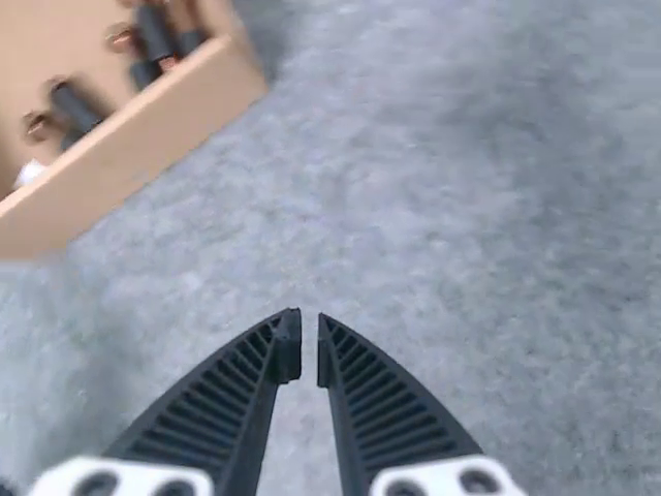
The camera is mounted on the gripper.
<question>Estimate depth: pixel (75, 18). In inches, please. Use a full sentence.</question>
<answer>The z-distance from the camera to pixel (75, 18) is 12.0 inches.</answer>
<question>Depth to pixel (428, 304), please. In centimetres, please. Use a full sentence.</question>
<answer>From the lens, pixel (428, 304) is about 26.4 centimetres away.</answer>
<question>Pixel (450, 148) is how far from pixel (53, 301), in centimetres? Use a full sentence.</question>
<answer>A string stretched from pixel (53, 301) to pixel (450, 148) would measure 26.6 centimetres.</answer>
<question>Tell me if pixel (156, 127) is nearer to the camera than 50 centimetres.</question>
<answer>Yes</answer>
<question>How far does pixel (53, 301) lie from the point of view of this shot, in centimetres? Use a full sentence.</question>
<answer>Pixel (53, 301) lies at roughly 30.0 centimetres from the camera.</answer>
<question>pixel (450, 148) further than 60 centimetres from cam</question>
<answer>No</answer>
